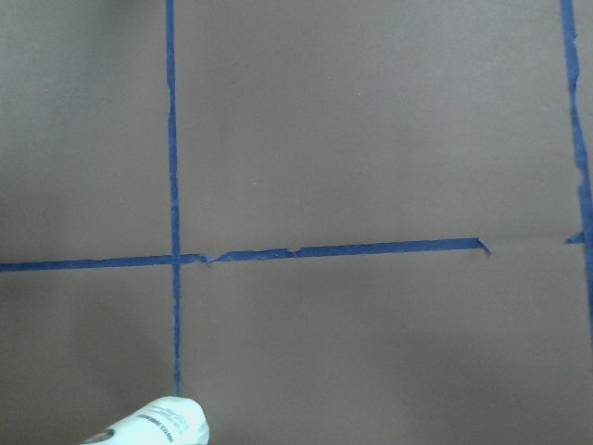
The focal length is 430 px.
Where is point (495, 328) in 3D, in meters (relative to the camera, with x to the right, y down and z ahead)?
(0.175, 0.095, 0.380)

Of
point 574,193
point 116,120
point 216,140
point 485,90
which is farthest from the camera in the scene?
point 116,120

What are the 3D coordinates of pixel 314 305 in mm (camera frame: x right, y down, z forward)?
(17, 83, 420)

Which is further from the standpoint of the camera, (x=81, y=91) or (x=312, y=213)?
(x=81, y=91)

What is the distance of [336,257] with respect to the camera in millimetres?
419

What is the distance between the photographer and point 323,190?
42.7 cm

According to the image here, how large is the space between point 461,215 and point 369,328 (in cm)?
13.6

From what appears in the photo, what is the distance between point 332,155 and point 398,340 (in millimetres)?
189

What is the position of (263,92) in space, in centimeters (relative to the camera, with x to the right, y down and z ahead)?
(-3.6, -13.6, 45.1)

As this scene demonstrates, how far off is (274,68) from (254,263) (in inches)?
8.09

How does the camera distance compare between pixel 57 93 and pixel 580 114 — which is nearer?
pixel 580 114

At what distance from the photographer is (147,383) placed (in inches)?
17.99

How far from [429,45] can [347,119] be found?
4.06 inches

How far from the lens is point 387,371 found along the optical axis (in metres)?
0.40

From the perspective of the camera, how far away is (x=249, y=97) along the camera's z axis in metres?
0.45

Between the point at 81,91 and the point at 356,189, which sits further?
the point at 81,91

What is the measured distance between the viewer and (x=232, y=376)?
43.5 cm

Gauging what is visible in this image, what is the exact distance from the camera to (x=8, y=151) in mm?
527

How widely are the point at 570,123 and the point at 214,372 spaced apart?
411 mm

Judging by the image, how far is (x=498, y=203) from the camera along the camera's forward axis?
1.270ft

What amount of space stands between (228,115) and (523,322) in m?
0.35

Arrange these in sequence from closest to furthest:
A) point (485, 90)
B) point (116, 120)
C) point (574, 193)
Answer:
1. point (574, 193)
2. point (485, 90)
3. point (116, 120)

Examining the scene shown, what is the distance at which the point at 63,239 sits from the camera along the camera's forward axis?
1.633ft
